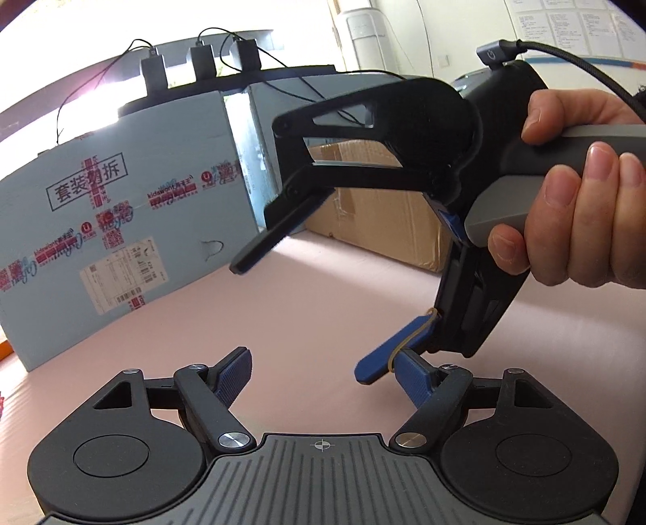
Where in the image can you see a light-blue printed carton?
(121, 225)

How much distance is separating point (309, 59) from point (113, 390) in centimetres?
318.1

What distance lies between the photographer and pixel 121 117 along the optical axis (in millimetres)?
311

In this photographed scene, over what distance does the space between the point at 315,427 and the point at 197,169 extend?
39.3 cm

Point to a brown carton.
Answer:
(382,211)

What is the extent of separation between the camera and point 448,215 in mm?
125

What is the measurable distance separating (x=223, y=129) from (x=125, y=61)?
337.5 centimetres

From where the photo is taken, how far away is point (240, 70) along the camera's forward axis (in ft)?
1.34

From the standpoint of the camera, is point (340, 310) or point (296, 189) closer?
point (296, 189)

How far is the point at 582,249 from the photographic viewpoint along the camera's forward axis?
7.6cm

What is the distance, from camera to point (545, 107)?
0.08 meters

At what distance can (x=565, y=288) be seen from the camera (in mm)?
216

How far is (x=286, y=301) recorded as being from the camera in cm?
31.9

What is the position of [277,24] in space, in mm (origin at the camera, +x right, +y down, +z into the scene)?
(-512, -2792, 2392)

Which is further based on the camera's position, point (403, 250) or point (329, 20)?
point (329, 20)

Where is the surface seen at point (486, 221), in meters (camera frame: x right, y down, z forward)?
(0.065, -0.023, 0.107)

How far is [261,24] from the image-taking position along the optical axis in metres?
2.49

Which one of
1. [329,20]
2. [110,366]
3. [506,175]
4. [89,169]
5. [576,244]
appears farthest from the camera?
[329,20]

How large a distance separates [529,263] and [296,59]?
10.816 feet
